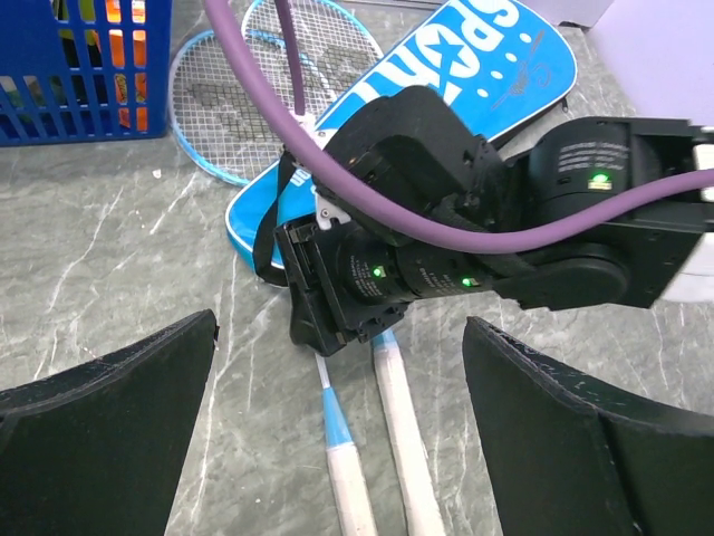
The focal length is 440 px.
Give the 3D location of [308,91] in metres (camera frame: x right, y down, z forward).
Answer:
(-0.058, -0.223, 0.539)

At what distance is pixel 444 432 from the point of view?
0.405 m

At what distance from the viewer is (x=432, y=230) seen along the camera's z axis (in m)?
0.164

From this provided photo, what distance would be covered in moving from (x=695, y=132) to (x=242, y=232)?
323mm

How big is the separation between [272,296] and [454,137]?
0.852ft

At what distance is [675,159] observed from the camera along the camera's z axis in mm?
187

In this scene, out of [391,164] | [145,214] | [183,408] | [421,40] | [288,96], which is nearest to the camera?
[183,408]

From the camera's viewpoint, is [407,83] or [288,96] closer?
[288,96]

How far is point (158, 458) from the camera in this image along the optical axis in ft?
0.353

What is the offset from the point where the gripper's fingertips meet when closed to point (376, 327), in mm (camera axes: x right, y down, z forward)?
(21, 24, 175)

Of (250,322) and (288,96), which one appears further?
(288,96)

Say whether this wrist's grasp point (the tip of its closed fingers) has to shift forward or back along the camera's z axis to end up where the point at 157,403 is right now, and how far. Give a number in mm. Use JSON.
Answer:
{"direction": "back", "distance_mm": 42}

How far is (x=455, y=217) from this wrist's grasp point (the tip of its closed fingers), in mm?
85

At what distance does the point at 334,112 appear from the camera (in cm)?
48.7

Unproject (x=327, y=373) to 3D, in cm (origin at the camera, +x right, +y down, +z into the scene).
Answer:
(-2.5, 9.0, 38.5)

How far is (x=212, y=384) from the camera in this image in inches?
14.33

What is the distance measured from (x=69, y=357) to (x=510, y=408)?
0.356 m

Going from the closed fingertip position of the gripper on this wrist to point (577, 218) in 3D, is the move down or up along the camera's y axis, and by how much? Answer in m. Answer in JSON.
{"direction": "up", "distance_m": 0.038}

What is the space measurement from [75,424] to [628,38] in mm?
999

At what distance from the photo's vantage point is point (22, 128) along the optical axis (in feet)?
1.244

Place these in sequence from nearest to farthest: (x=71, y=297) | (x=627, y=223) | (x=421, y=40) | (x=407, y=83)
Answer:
(x=627, y=223), (x=71, y=297), (x=407, y=83), (x=421, y=40)

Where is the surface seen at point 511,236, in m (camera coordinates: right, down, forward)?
(0.062, -0.014, 0.173)

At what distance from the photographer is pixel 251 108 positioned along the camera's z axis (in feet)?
1.651

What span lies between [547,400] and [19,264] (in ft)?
1.382

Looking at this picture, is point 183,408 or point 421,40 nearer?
point 183,408

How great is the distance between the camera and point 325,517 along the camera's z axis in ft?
1.137

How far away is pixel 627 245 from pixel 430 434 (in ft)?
0.916
